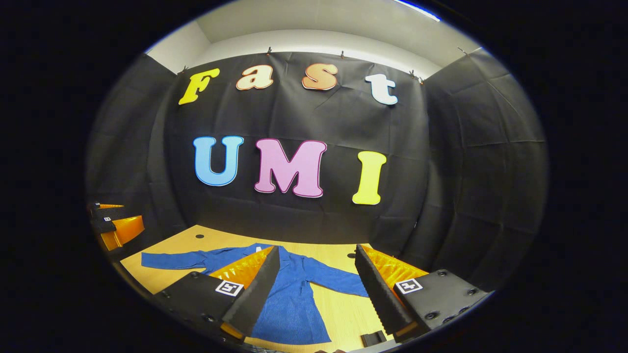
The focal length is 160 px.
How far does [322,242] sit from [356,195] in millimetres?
375

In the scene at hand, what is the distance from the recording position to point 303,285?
449 millimetres

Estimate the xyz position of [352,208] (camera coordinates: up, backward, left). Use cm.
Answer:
(-17.3, -83.5, -20.2)

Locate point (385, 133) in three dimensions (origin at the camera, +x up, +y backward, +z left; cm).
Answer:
(30.2, -80.1, -40.0)

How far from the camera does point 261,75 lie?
71.7 centimetres

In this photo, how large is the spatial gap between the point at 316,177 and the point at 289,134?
11.42 inches

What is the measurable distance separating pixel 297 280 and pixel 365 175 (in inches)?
25.95

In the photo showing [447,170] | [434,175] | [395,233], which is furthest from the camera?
[395,233]

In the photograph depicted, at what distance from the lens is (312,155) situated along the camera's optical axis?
0.790 metres

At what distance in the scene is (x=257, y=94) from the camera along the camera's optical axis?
2.405ft

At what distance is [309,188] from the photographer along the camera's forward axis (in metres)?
0.812

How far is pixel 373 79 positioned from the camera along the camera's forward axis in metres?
0.770

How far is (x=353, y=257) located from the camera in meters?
0.702

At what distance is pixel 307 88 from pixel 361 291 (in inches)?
43.97

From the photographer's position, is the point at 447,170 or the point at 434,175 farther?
the point at 434,175

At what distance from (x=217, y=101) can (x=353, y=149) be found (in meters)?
0.875

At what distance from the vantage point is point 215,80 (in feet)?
2.210

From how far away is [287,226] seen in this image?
2.775 feet

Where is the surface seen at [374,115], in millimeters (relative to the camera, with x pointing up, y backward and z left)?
(420, -786, -336)

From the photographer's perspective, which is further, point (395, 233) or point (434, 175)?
point (395, 233)

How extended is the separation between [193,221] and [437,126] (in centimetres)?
178.4

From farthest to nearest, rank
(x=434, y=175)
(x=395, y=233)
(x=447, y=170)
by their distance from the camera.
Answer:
1. (x=395, y=233)
2. (x=434, y=175)
3. (x=447, y=170)

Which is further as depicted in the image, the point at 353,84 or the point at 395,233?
the point at 395,233
